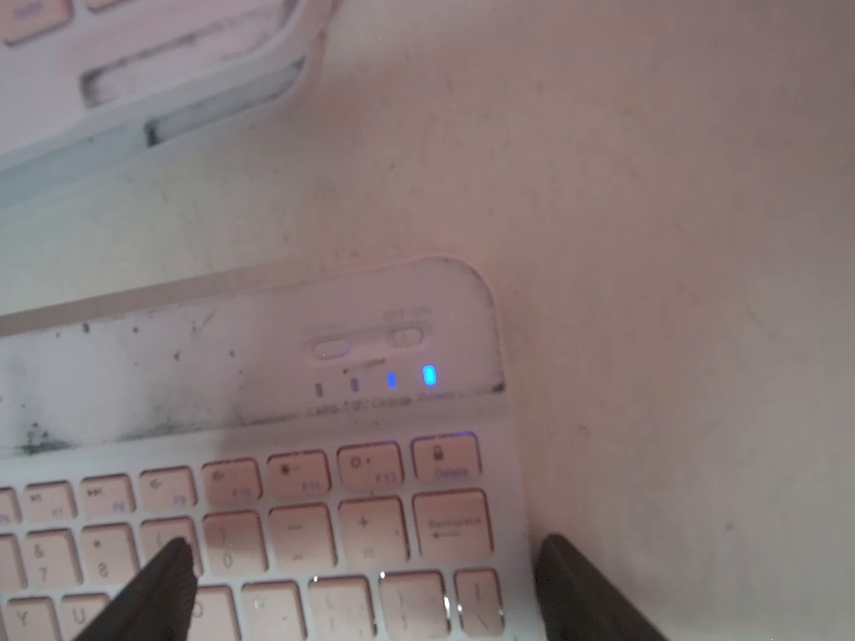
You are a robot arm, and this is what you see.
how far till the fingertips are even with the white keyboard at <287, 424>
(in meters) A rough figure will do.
Still 0.02 m.
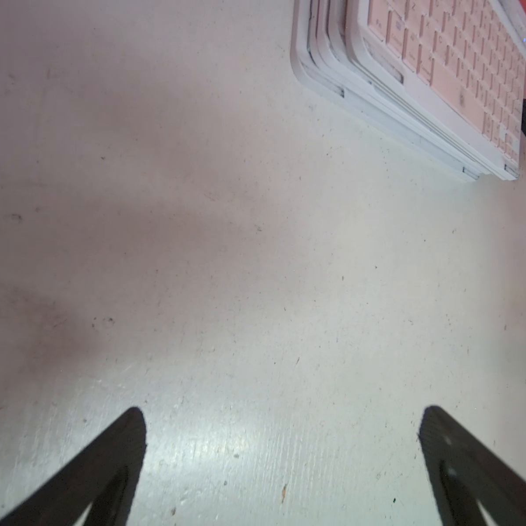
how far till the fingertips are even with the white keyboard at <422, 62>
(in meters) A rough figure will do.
Still 0.16 m.
